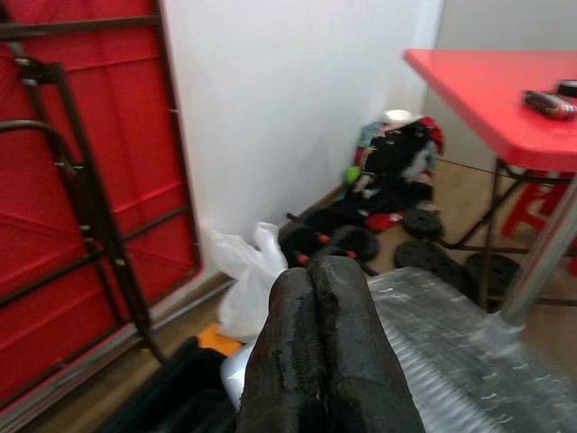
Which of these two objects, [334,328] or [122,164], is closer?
[334,328]

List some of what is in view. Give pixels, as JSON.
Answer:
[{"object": "red worktop", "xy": [506, 86]}]

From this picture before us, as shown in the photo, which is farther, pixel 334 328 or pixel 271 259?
pixel 271 259

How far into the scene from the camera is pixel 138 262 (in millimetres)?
855

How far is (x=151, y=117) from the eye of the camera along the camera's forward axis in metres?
0.77

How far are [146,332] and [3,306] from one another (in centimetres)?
28.4

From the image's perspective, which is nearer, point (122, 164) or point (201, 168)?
point (122, 164)

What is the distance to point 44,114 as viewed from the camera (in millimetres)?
589

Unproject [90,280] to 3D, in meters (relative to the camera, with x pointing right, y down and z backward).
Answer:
(-0.424, 0.144, -0.770)

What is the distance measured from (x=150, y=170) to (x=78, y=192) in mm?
172

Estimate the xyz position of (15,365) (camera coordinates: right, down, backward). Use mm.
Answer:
(-532, 296, -705)

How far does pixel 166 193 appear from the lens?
859 millimetres

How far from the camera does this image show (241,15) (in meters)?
0.94

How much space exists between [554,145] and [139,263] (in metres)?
0.84

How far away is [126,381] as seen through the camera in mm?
944

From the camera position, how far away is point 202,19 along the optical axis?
852 millimetres

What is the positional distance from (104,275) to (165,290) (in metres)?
0.20

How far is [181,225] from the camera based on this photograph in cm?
92.5
